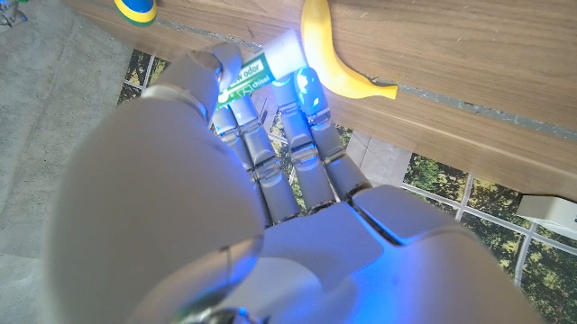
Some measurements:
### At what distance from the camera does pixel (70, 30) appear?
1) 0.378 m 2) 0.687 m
2

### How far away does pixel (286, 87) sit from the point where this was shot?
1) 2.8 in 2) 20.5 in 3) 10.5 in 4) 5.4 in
4

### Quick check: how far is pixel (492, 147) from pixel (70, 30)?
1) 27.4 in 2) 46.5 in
2

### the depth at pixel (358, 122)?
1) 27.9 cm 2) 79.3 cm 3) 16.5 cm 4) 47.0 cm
4

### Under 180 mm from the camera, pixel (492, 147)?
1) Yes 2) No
2

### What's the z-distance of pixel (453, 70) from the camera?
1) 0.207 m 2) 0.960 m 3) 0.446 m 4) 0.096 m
1

